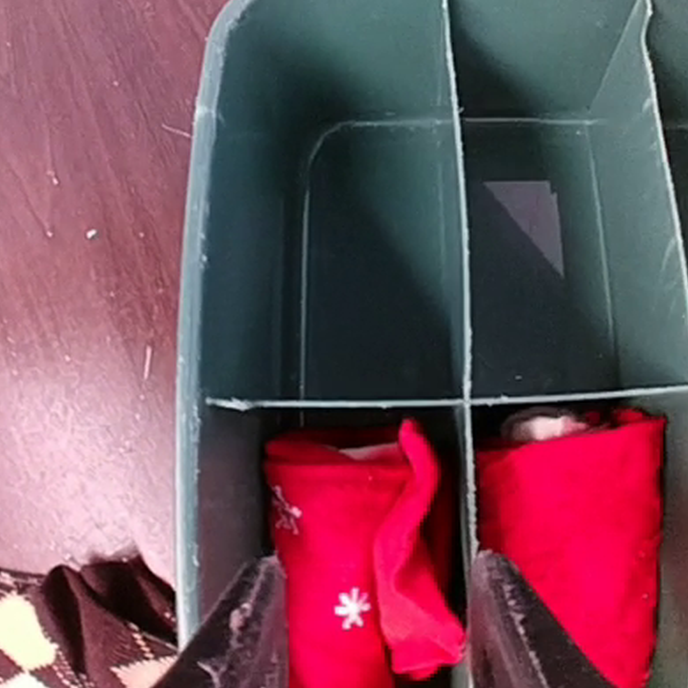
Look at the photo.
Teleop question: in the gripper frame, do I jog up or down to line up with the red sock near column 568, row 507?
Down.
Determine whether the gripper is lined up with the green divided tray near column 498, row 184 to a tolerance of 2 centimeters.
No.
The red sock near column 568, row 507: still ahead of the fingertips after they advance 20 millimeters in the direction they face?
Yes.
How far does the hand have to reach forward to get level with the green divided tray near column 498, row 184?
0.148 meters.
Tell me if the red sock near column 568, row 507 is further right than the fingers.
Yes.
